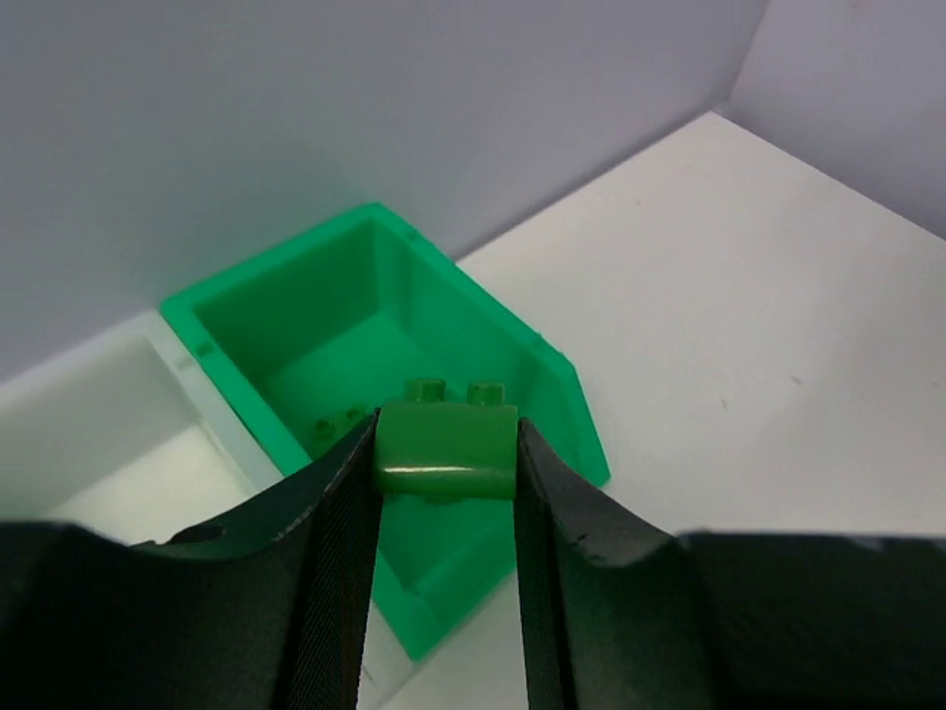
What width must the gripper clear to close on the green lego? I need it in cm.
3.1

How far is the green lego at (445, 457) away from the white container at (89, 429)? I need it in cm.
21.3

